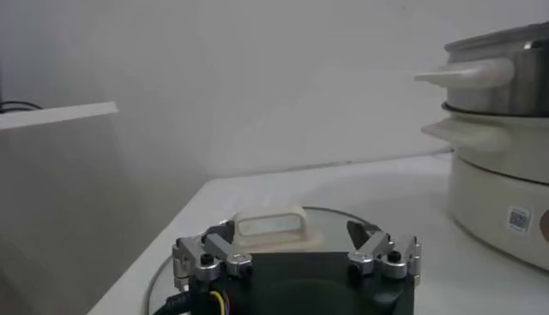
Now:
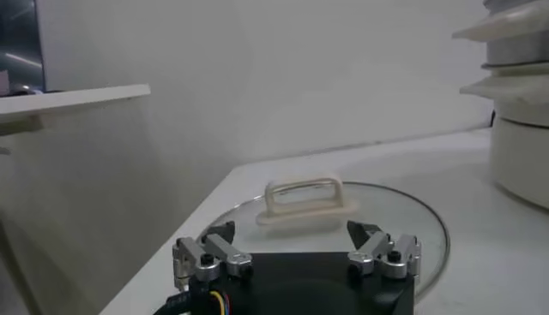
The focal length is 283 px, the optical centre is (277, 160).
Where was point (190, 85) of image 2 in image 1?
[162, 98]
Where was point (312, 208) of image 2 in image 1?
[277, 242]
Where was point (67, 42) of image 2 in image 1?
[27, 45]
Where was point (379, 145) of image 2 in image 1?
[349, 166]
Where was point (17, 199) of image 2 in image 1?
out of view
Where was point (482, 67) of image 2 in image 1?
[442, 106]
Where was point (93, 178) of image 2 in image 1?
[53, 190]
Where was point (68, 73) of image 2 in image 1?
[27, 78]
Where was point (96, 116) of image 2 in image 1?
[59, 125]
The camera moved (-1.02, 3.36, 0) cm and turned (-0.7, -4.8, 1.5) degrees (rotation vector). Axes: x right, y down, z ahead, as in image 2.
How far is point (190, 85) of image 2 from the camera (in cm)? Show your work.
In image 1: (162, 98)
Lens distortion: small
With the camera's turn undone = (162, 98) rotated by (0.7, 4.8, -1.5) degrees = (187, 99)
Shift in y = 99 − 85 = 14 px
Pixels from centre = 99 − 160 = -61 px
Depth = (focal length × move down − pixels from centre × move ahead) ÷ shift = (283 × 3.36 − (-61) × 0) ÷ 14 = (950.88 − 0) ÷ 14 = 950.88 ÷ 14 = 67.9 cm
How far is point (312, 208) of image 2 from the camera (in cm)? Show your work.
In image 1: (277, 242)
Lens distortion: small
With the camera's turn undone = (277, 242) rotated by (0.7, 4.8, -1.5) degrees = (303, 238)
Shift in y = 238 − 208 = 30 px
Pixels from centre = 238 − 160 = 78 px
Depth = (focal length × move down − pixels from centre × move ahead) ÷ shift = (283 × 3.36 − 78 × 0) ÷ 30 = (950.88 − 0) ÷ 30 = 950.88 ÷ 30 = 31.7 cm
